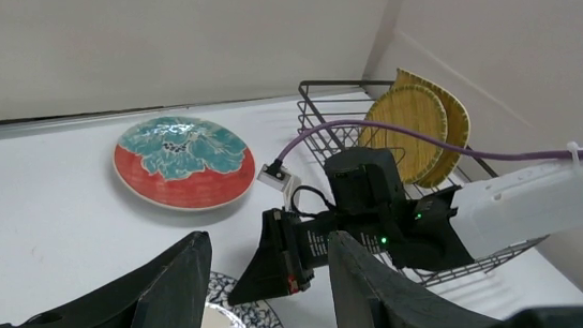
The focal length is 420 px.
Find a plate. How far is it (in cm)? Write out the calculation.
Position in the image: (187, 164)
Edge pixels: (114, 164), (254, 164)
Size in pixels = 254 - 114 = 140 px
Physical size ~ 21.1 cm
Depth = focal length * physical size / size in pixels = 420 * 21.1 / 140 = 63.3 cm
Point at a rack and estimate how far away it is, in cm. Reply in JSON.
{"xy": [327, 143], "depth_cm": 80.8}
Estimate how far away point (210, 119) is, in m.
0.778
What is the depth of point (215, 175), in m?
0.654
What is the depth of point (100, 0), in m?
0.603
